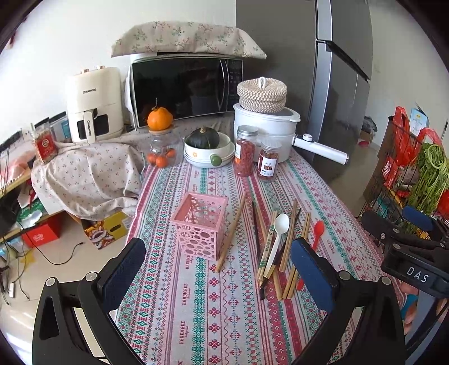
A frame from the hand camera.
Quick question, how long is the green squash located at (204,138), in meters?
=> 0.103 m
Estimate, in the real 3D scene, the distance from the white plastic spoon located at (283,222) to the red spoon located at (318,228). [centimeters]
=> 9.3 cm
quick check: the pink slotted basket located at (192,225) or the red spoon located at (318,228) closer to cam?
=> the pink slotted basket
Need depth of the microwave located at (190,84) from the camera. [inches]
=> 21.4 in
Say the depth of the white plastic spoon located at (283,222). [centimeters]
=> 36.3 cm
